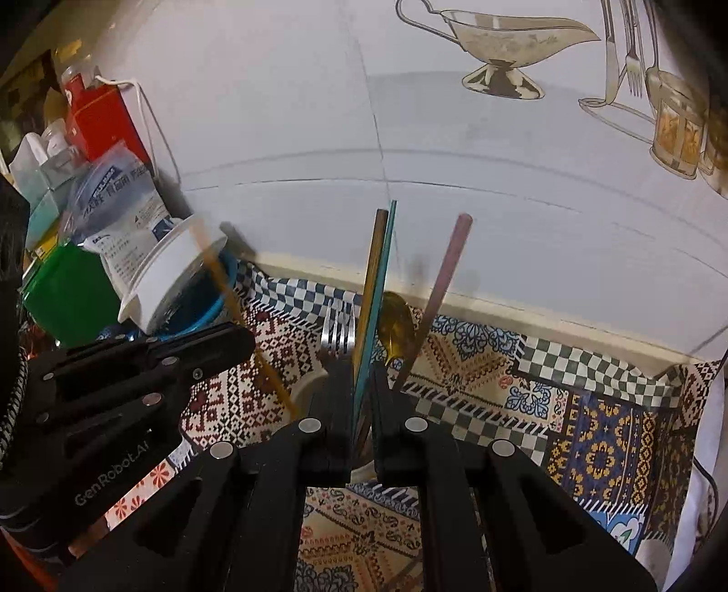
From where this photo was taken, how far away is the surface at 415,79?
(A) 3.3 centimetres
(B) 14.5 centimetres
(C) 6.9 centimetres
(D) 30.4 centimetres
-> B
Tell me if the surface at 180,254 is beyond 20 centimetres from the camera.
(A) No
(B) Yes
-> B
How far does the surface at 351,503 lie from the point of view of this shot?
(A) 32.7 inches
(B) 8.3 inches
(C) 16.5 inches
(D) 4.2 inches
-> B
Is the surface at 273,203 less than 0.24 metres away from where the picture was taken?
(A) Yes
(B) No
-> B
